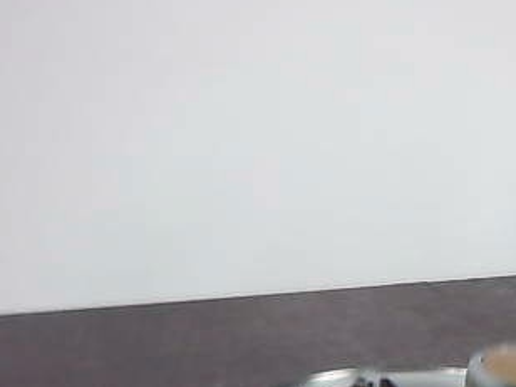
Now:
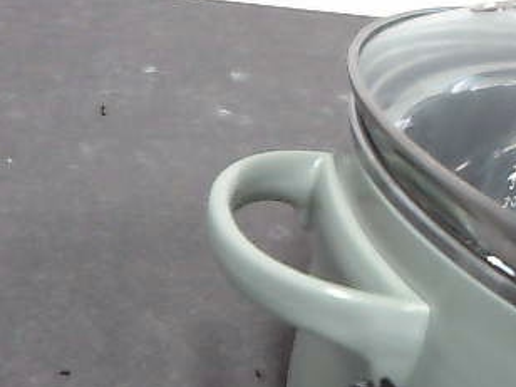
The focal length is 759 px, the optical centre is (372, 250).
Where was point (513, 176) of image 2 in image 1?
out of view
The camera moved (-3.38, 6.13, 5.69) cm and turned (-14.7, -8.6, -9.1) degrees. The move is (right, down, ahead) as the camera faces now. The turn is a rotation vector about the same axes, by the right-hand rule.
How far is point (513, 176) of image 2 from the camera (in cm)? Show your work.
In image 1: out of view, so can't triangulate
Depth ≈ 29.9 cm
